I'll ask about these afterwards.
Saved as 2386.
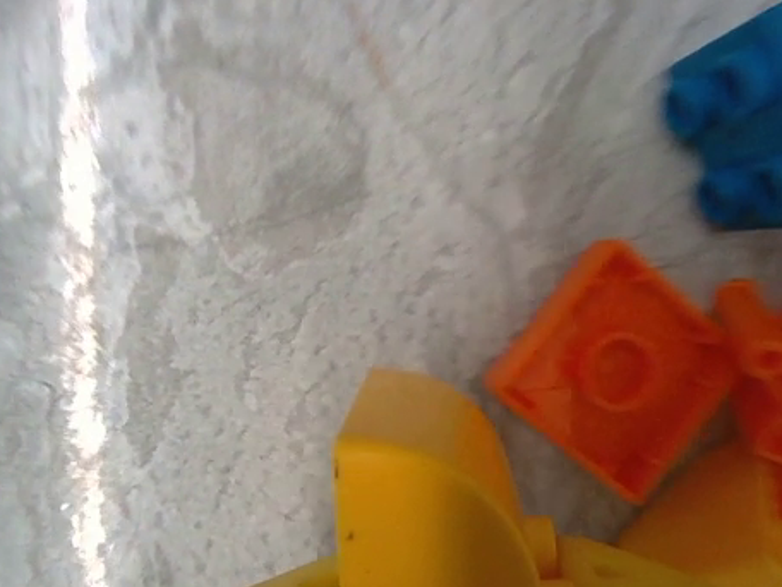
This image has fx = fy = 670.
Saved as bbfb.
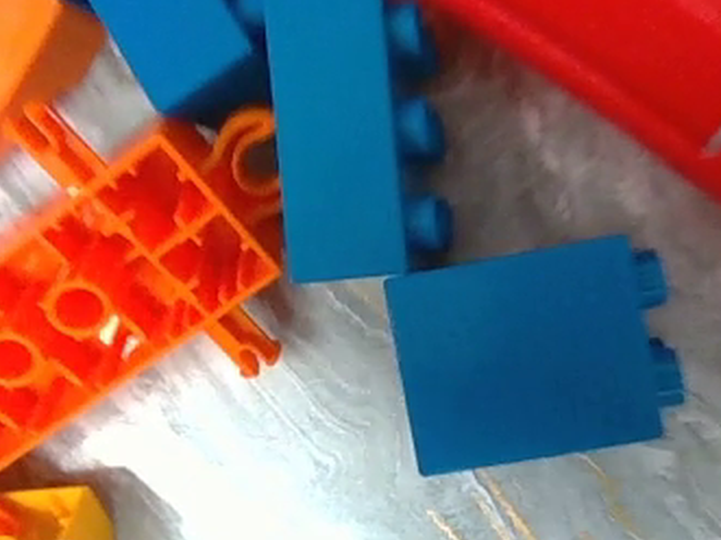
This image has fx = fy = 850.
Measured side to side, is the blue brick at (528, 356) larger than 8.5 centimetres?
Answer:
No.
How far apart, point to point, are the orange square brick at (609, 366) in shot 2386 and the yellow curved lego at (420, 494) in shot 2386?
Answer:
Around 5.7 centimetres.
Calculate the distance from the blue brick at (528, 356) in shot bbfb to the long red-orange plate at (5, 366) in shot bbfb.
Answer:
approx 9.2 centimetres
